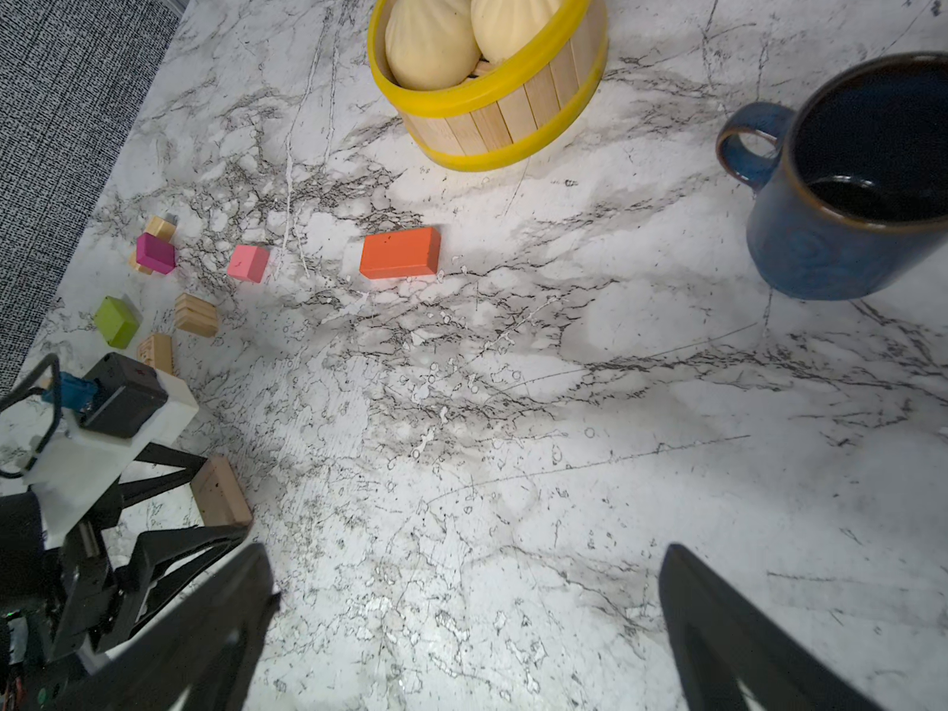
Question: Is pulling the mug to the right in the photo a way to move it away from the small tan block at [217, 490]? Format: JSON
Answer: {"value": "yes"}

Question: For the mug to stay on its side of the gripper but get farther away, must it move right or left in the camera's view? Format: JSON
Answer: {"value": "right"}

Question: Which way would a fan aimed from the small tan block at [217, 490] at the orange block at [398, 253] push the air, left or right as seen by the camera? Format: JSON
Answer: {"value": "right"}

